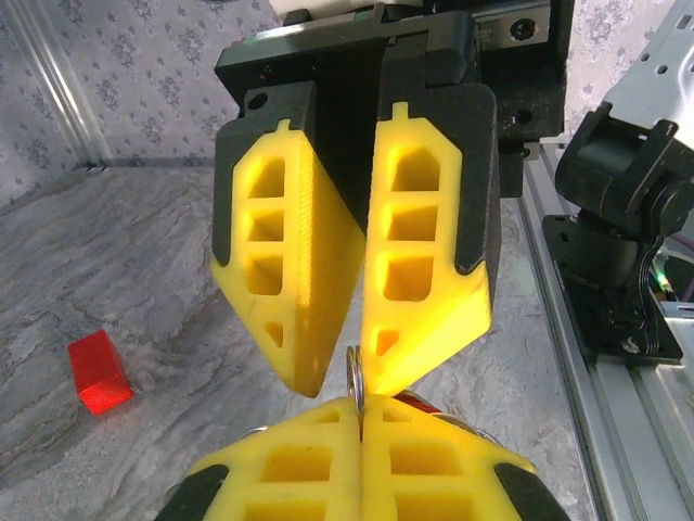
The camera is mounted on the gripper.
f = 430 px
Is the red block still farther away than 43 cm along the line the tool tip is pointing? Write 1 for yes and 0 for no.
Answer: 0
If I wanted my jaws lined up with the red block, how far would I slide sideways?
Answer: That's 19 cm left.
